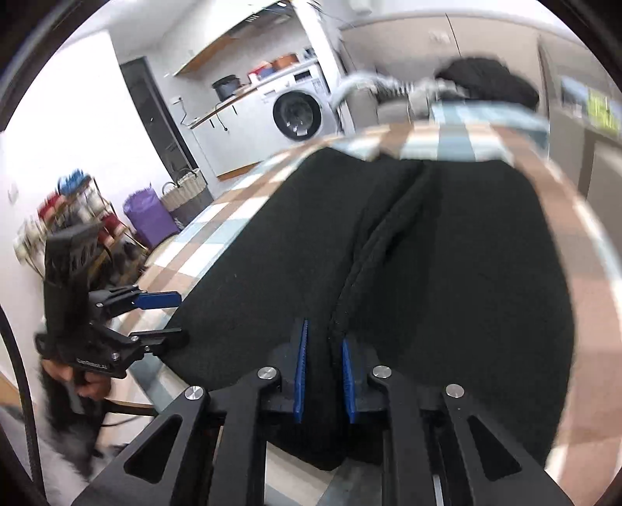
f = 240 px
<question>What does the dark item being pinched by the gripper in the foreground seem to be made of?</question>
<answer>Soft black fabric</answer>
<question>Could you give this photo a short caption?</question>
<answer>Robot grippers handling cloth in a small apartment</answer>
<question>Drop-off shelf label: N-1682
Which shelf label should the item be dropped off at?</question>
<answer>N-1682</answer>
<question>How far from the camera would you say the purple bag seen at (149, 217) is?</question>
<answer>1.63 meters.</answer>
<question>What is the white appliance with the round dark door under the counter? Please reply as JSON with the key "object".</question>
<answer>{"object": "washing machine"}</answer>
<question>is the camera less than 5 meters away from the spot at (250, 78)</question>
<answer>Yep.</answer>
